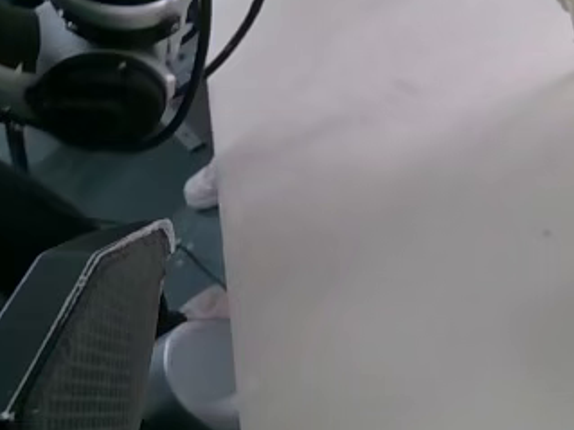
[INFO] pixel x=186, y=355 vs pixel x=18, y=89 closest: pixel x=18, y=89
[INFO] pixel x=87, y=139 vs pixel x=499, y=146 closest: pixel x=499, y=146
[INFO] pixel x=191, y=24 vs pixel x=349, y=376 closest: pixel x=349, y=376
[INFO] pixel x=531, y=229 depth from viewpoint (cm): 28.8
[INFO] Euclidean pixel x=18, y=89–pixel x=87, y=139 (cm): 4.0
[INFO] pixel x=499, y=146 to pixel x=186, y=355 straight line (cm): 25.4
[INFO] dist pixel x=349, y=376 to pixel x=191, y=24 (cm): 20.4
